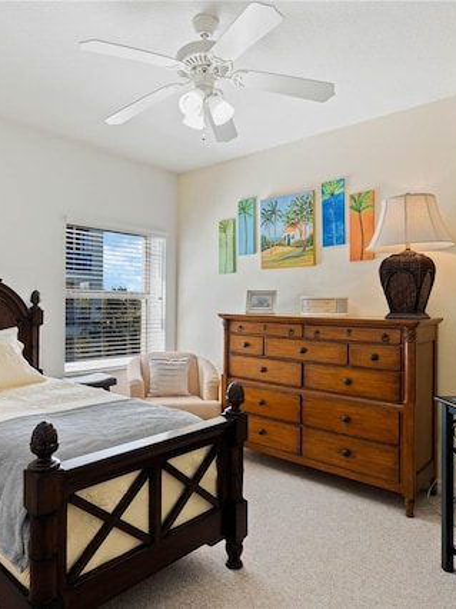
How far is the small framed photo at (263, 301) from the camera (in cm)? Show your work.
Edge pixels: (245, 301), (276, 301)
Actual span ~ 28.3 cm
Apparent span = 276 - 245 = 31 px
Focal length ~ 430 px
Distance = focal length * actual span / apparent span = 430 * 28.3 / 31 = 392.5 cm
